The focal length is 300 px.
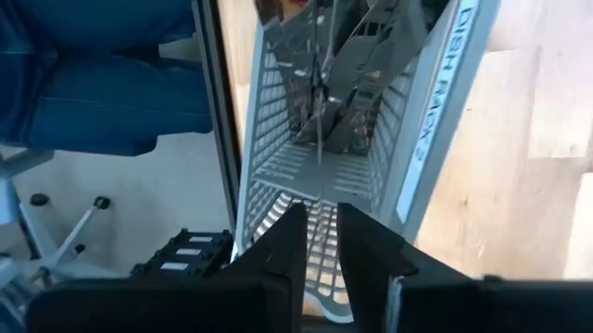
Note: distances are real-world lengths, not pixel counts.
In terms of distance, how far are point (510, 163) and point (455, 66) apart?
9.55 inches

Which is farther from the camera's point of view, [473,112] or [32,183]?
[32,183]

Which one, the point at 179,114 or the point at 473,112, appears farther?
the point at 179,114

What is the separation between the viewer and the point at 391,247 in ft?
0.226

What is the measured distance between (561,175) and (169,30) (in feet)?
2.419

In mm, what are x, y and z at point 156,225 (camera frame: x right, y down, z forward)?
(-704, 308, 1520)

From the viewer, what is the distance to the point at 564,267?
0.299 m

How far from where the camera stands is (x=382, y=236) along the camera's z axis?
7.4cm

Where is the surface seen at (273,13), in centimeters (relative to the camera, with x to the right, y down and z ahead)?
(-1.1, -8.2, 16.2)

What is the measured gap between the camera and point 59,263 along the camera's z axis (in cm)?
158.2

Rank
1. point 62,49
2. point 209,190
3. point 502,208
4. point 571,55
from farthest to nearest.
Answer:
point 209,190 > point 62,49 > point 502,208 > point 571,55

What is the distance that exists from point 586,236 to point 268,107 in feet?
1.070

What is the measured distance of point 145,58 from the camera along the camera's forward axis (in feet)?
2.264

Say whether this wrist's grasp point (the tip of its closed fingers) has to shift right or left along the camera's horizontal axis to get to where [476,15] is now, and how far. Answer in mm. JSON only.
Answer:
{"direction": "right", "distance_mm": 43}

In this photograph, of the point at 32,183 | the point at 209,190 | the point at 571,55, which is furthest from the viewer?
the point at 32,183

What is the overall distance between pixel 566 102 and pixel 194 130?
679 mm

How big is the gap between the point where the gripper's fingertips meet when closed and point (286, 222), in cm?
2.8

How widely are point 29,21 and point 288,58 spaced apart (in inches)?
24.07

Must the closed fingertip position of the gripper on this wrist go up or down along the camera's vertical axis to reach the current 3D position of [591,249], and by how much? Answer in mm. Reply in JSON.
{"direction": "down", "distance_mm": 63}

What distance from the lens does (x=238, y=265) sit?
2.42 inches

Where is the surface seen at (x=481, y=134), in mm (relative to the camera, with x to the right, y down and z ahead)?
(175, -28, 279)

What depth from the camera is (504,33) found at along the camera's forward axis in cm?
25.2

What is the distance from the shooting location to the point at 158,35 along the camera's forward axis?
26.67 inches

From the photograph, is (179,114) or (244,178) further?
(179,114)

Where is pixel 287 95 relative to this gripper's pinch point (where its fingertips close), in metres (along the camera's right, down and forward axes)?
(-0.016, -0.072, 0.123)

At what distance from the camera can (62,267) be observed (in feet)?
5.186

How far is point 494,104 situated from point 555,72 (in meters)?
0.050
